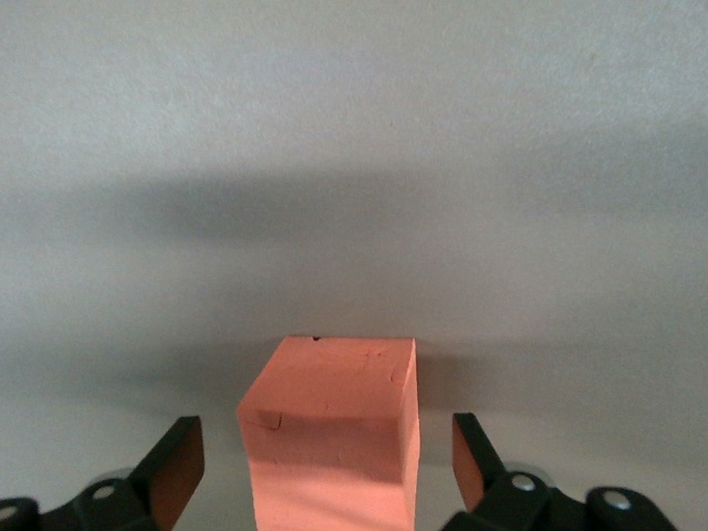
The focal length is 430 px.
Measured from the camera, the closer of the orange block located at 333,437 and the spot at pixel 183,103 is the orange block located at 333,437.
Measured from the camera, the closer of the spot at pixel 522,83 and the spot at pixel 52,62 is the spot at pixel 522,83.
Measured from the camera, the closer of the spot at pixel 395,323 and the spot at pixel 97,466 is the spot at pixel 395,323.
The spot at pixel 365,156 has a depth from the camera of 6.8 inches.
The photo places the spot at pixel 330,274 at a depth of 7.5 inches.
